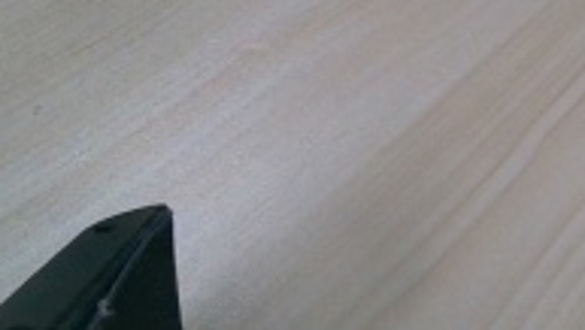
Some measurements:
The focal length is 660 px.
In this image, the depth of the spot at pixel column 19, row 49 is roughly six inches.
From where the picture was taken, the spot at pixel column 165, row 322 is about four inches away.
As the crow flies, the spot at pixel column 286, row 146 to the spot at pixel column 86, row 28 is two inches.
Relative to the camera, the spot at pixel column 286, row 146 sits at a depth of six inches.
From where the picture was taken, the spot at pixel column 168, row 313 is about four inches away.
